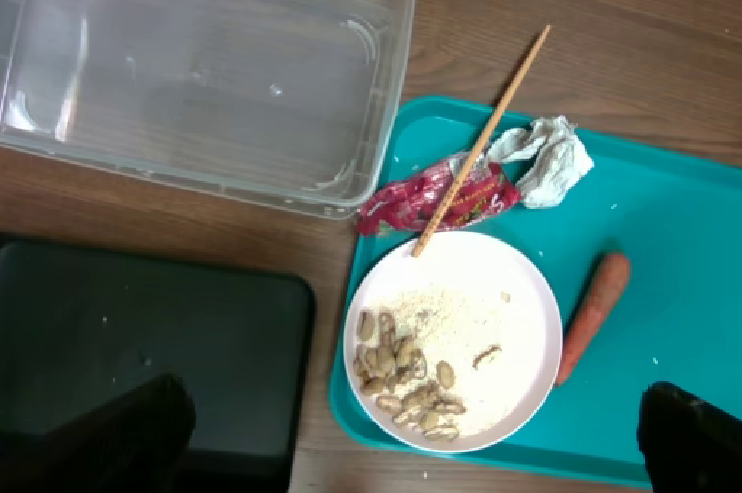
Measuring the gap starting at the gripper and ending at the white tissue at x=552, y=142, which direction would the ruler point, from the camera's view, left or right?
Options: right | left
right
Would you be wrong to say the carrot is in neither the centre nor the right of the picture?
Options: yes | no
yes
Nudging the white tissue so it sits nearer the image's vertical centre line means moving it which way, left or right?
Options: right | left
left
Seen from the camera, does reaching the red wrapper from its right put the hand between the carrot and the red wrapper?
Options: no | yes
yes
